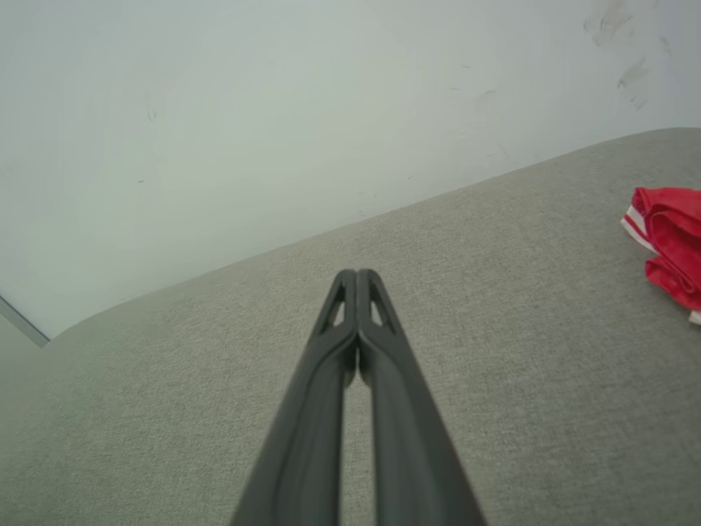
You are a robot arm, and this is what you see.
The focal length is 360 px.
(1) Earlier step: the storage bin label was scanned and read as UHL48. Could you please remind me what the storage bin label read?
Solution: UHL48
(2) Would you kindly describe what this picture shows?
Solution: A dark two-fingered gripper points out over a plain grey textured surface, with a pale, scuffed wall behind it and a folded red fabric item with white trim at the right edge.
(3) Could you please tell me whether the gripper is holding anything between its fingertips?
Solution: No, the gripper's fingertips are closed with nothing held between them.
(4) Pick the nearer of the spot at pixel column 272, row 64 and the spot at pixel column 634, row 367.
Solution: the spot at pixel column 634, row 367
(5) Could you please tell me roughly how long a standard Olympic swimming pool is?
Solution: About 50 metres
